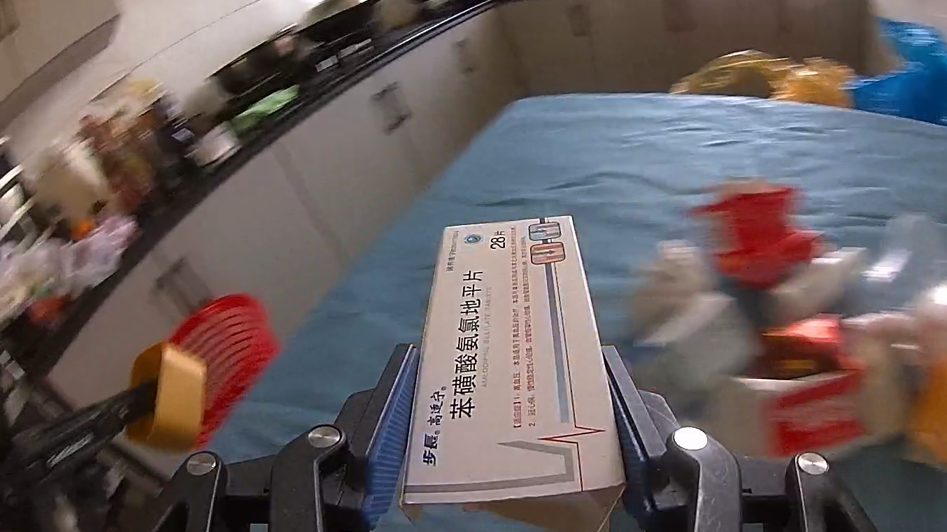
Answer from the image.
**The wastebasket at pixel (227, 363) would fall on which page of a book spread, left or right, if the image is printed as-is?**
left

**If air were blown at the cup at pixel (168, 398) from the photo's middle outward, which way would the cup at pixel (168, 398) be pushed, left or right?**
left

